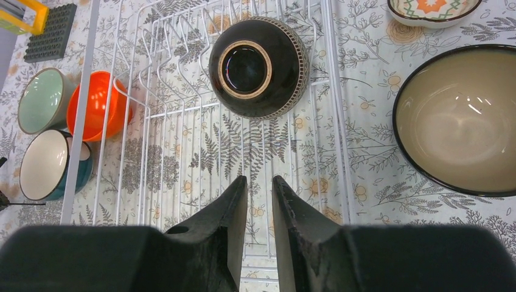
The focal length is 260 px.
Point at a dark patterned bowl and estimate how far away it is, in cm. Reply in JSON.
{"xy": [258, 59], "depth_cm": 24.2}
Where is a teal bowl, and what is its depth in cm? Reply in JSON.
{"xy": [44, 170], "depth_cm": 41.3}
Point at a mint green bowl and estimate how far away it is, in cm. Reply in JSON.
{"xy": [48, 89], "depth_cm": 47.2}
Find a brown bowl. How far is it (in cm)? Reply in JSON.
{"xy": [454, 112], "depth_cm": 25.4}
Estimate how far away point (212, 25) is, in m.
0.418
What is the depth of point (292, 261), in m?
0.062
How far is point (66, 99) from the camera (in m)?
0.429
